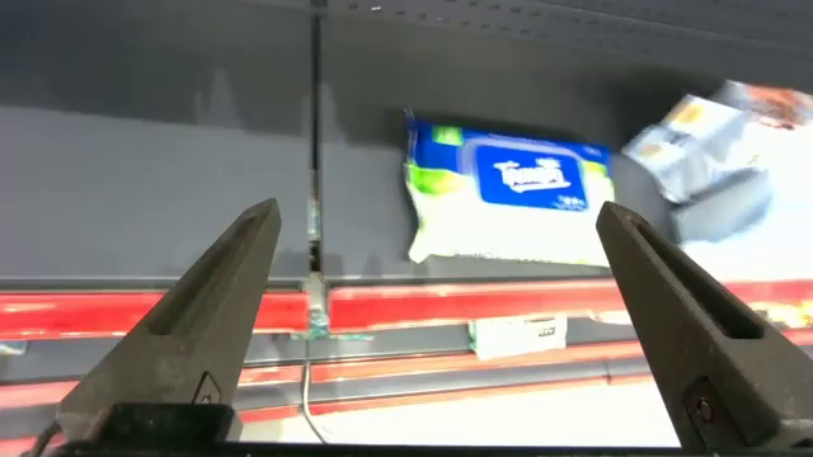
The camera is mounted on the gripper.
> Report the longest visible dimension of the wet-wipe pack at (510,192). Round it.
17 cm
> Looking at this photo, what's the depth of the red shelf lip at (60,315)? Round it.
27 cm
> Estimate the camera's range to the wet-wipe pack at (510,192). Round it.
33 cm
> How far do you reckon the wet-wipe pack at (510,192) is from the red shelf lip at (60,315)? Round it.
33 cm
